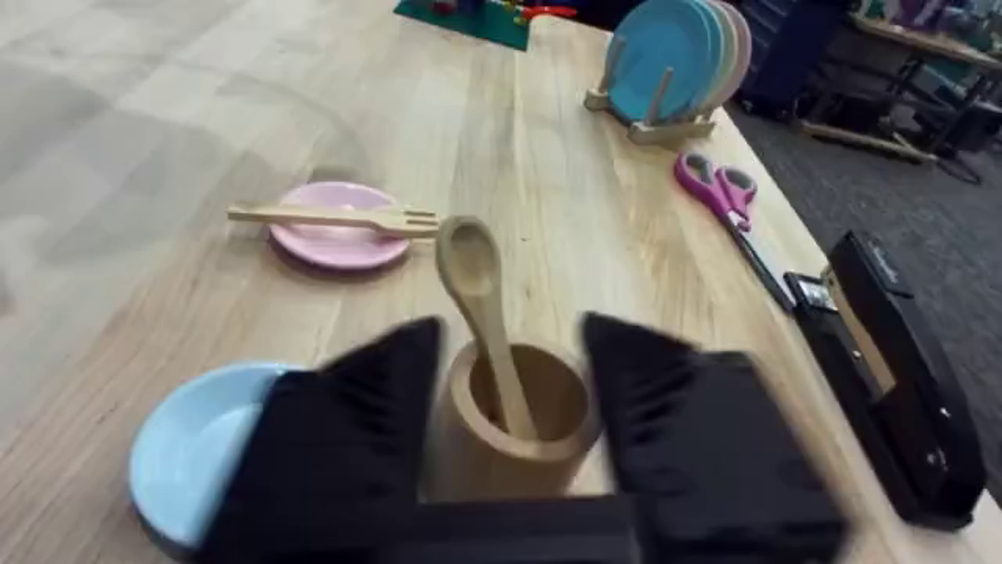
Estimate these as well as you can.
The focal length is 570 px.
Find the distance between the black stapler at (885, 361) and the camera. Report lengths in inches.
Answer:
12.6 inches.
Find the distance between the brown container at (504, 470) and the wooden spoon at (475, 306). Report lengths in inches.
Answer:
2.4 inches.
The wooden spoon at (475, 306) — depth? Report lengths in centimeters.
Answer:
21.5 centimeters.
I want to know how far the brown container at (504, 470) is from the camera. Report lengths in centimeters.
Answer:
19.0 centimeters.
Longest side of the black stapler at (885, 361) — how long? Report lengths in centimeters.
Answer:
16.5 centimeters.
